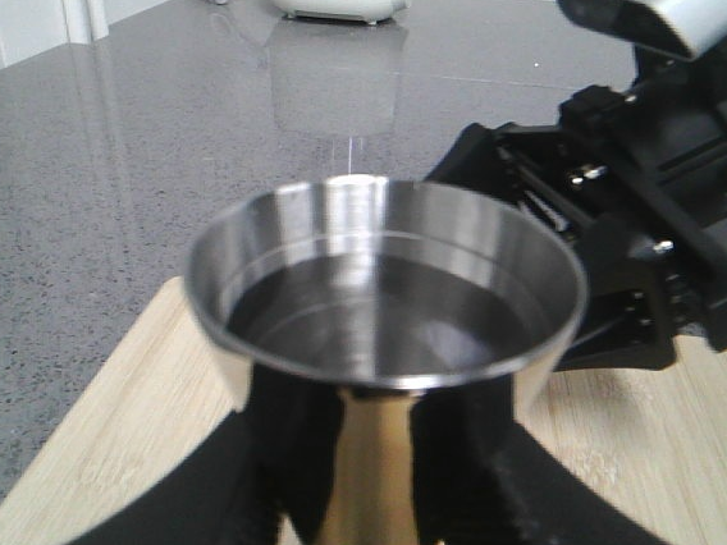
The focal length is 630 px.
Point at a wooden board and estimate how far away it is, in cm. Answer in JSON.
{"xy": [677, 444], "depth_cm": 23.5}
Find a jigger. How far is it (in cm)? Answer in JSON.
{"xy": [389, 316], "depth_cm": 9.8}
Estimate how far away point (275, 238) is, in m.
0.10
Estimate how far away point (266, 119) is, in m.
0.56
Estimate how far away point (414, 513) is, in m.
0.07
